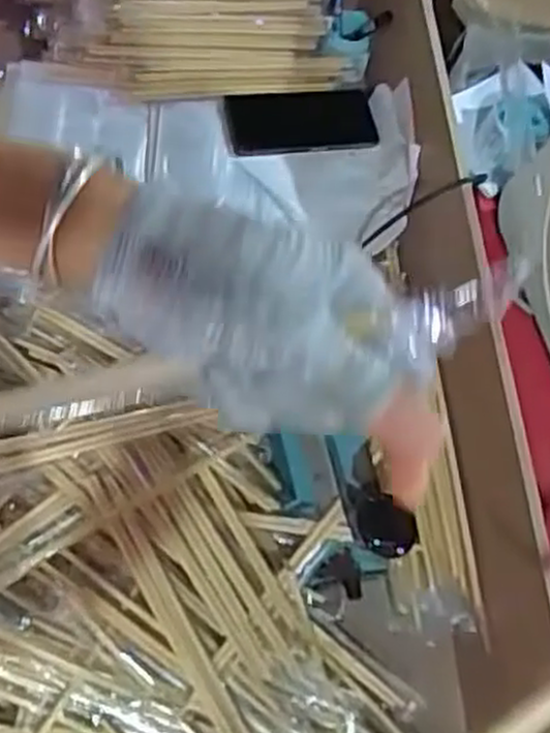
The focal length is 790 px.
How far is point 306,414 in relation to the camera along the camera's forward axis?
286 mm

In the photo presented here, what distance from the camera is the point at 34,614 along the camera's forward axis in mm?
694

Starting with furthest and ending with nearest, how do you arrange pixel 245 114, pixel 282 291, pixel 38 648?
pixel 245 114
pixel 38 648
pixel 282 291

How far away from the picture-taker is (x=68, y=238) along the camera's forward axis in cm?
26.3

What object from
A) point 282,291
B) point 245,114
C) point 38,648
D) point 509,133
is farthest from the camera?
point 245,114

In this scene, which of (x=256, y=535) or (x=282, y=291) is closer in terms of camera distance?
(x=282, y=291)

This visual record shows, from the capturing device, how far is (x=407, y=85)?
2.776 feet

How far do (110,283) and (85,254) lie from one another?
1.3 cm

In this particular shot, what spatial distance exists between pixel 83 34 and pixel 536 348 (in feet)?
1.887

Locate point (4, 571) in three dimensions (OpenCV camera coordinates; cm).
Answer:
(-23.4, 17.3, 69.3)

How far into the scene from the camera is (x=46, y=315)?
0.773 m

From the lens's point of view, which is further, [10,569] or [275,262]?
[10,569]

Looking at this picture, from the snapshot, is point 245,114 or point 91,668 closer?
point 91,668

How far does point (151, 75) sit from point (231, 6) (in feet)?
0.425

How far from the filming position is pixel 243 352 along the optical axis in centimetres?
26.9

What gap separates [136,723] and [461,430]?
1.169ft

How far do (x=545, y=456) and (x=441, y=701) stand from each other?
0.726 feet

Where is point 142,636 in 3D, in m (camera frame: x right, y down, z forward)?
(-0.114, 0.217, 0.694)

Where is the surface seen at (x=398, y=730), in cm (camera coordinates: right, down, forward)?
(9.4, 29.3, 74.8)

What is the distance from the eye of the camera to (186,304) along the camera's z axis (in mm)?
266

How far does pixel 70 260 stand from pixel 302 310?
8.2cm

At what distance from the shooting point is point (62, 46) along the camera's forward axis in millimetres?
835

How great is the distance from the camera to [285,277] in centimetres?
26.1
